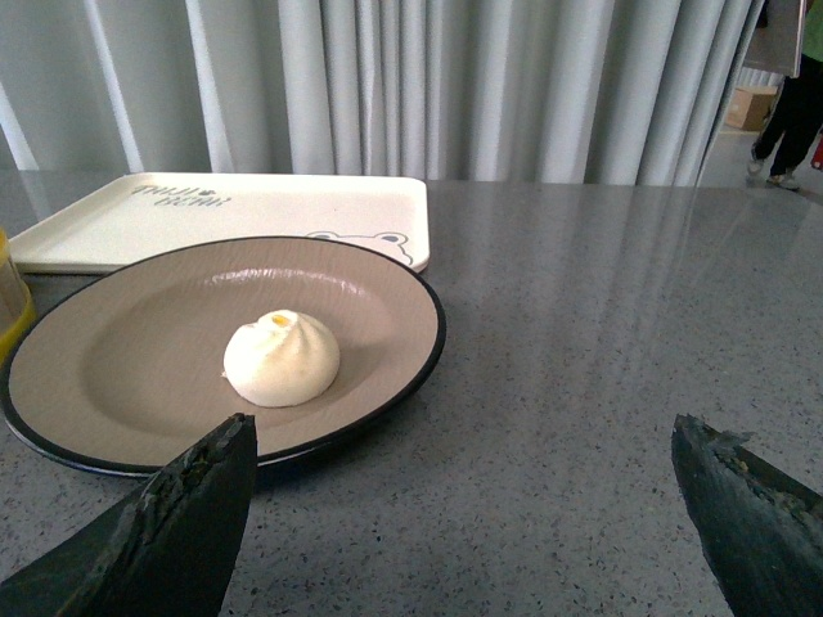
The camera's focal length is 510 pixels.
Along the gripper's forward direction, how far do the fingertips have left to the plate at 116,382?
~14 centimetres
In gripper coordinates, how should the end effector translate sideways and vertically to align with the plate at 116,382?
left by 16 centimetres, then down by 10 centimetres
